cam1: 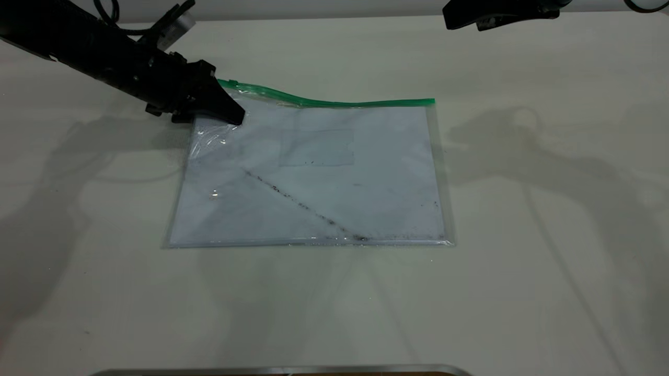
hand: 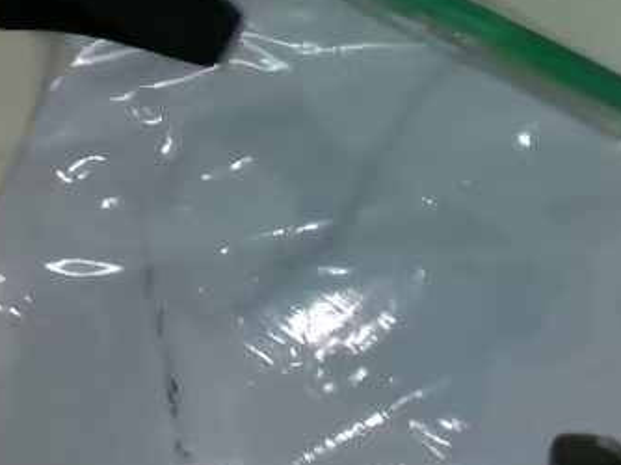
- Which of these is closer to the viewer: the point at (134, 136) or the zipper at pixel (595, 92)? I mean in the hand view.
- the zipper at pixel (595, 92)
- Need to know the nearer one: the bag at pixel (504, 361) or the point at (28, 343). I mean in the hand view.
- the bag at pixel (504, 361)
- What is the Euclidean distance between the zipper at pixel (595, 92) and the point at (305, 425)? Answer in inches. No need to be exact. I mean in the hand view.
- approximately 5 inches
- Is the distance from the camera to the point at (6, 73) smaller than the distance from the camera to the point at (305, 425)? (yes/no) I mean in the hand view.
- no
